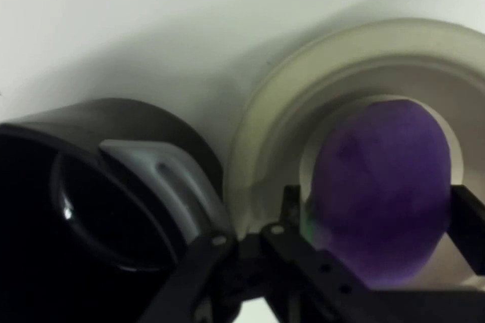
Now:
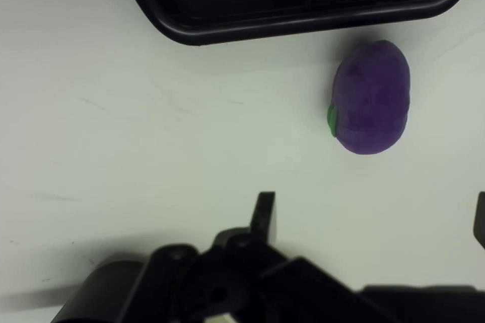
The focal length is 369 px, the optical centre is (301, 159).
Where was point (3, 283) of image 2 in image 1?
out of view
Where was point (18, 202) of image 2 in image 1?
out of view
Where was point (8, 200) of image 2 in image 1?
out of view
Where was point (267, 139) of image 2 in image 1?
out of view
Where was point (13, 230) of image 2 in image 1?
out of view
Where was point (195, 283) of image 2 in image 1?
on the gripper
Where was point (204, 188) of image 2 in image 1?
out of view
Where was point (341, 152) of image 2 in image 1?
out of view
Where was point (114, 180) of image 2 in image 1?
out of view
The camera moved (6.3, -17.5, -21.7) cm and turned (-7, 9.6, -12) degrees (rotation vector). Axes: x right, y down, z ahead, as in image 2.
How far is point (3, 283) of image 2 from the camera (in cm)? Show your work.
Match in image 1: out of view, so can't triangulate
Depth by eye ≈ 39.8 cm
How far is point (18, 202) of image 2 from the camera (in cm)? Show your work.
Match in image 1: out of view, so can't triangulate
Depth by eye ≈ 35.8 cm
